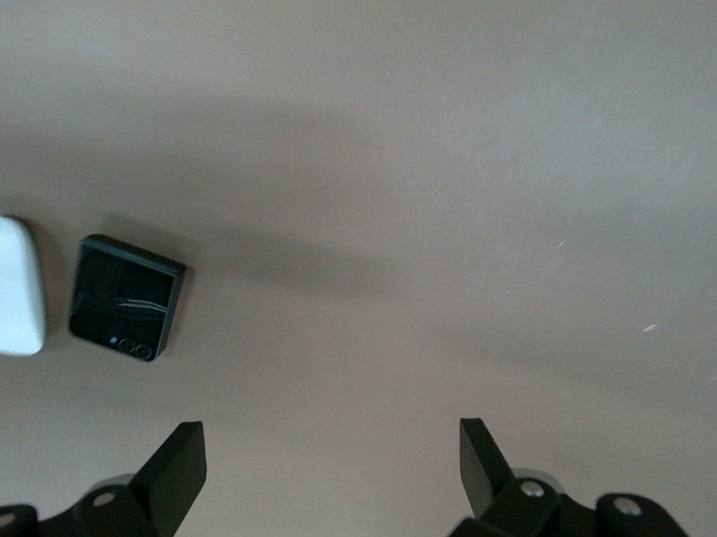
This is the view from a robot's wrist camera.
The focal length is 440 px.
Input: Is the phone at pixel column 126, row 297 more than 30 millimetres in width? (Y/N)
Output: Y
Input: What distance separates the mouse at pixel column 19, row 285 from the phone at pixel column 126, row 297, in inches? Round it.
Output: That's roughly 3 inches.
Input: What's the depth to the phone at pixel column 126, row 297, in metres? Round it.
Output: 0.32 metres from the camera.
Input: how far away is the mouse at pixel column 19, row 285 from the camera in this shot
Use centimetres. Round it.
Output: The depth is 32 centimetres.
